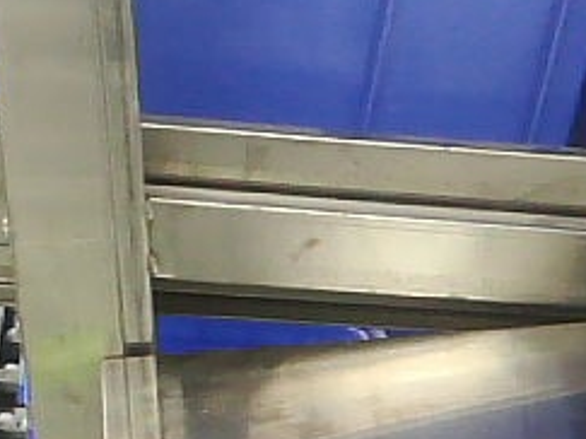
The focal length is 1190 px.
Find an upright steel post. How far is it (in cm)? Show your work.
Position in the image: (66, 194)
Endpoints: (5, 185), (139, 176)
Size in the image = sqrt((139 - 5)^2 + (185 - 176)^2) = 134 px
Real size ≈ 5.9 cm
Depth = focal length * real size / size in the image = 1190 * 5.9 / 134 = 52.4 cm
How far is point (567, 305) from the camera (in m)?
0.590
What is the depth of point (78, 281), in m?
0.537
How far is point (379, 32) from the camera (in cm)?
64.2
